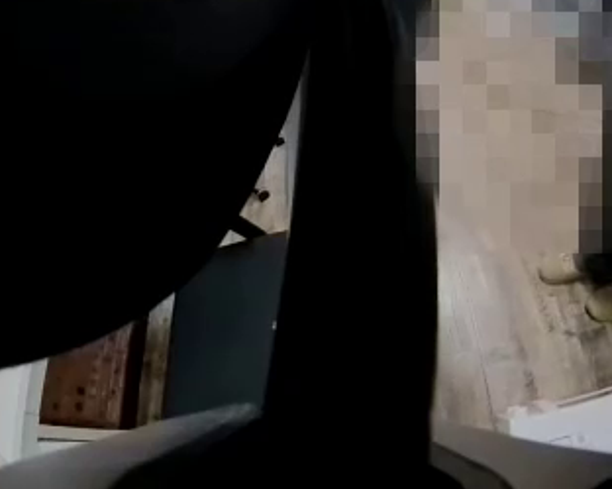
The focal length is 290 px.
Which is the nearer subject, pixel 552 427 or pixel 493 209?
pixel 552 427

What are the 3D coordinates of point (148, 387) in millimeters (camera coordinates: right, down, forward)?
(-870, 786, 1413)

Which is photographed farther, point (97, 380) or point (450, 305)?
point (97, 380)

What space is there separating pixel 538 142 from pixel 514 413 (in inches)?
42.61

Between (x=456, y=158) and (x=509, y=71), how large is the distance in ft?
2.246

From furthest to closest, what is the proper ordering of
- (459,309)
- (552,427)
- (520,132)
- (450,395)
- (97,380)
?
(97,380) > (520,132) > (459,309) > (450,395) > (552,427)

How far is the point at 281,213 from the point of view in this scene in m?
1.559

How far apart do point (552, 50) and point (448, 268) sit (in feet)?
4.797

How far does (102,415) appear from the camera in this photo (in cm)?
119.1

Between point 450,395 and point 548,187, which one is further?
point 548,187

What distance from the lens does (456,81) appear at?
4.606ft

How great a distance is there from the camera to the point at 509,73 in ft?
4.149

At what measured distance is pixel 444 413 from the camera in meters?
0.815

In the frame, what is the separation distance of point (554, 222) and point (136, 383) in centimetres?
212.0

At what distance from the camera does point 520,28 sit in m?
1.343

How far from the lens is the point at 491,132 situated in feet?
3.857

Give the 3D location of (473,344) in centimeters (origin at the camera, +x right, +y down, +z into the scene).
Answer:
(55.4, 32.8, 86.9)

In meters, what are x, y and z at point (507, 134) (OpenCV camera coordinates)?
(0.895, -0.496, 1.133)

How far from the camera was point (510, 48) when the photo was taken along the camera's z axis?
4.367ft

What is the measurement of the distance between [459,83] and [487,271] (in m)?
1.080

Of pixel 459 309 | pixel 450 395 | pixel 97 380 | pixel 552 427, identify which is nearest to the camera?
pixel 552 427

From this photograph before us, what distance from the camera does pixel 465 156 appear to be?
46.74 inches

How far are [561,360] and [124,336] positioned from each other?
1996 millimetres
